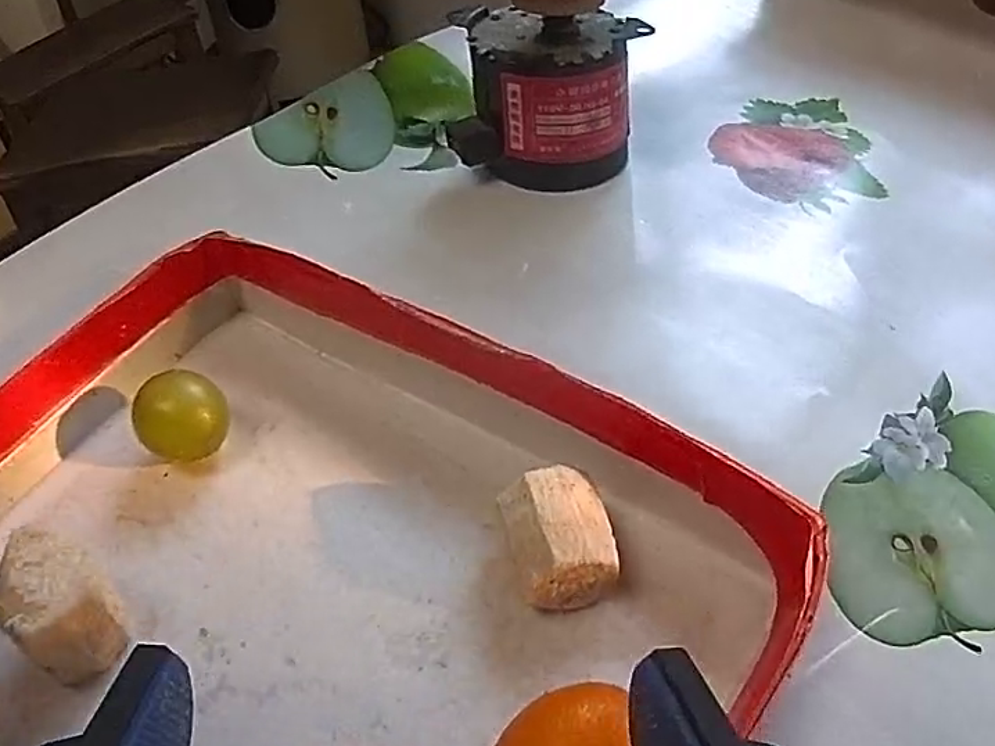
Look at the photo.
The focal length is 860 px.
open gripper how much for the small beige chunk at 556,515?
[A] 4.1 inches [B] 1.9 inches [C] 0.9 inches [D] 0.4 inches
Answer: C
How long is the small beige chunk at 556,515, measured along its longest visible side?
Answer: 1.2 inches
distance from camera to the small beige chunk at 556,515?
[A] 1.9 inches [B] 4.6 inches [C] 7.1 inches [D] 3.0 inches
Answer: C
